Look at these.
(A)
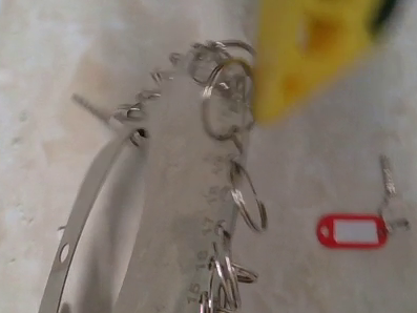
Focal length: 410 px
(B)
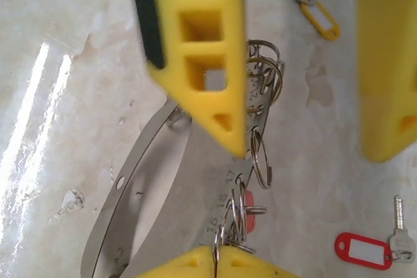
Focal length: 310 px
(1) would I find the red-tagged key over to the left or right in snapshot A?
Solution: Right.
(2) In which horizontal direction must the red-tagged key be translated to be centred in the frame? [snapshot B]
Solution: Left.
